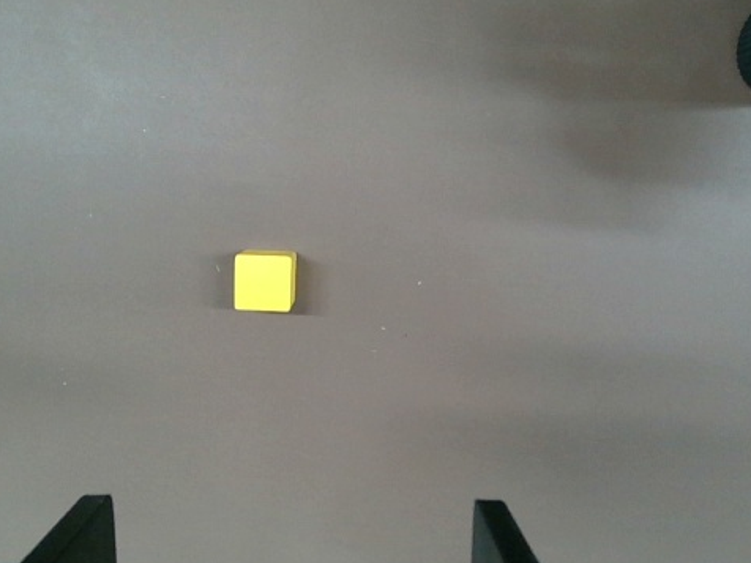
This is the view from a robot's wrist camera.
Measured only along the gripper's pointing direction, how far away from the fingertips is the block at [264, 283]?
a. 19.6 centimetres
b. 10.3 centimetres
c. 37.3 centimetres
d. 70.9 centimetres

c

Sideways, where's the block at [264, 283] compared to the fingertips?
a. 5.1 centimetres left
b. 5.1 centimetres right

a

